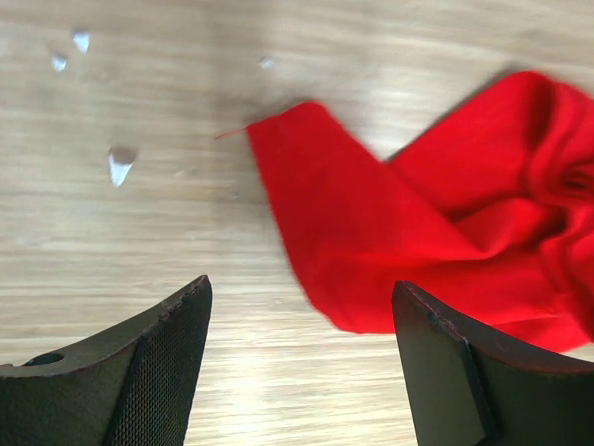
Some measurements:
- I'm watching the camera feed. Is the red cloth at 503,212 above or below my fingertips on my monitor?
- above
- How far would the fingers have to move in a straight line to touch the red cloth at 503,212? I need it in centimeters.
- roughly 10.8 cm
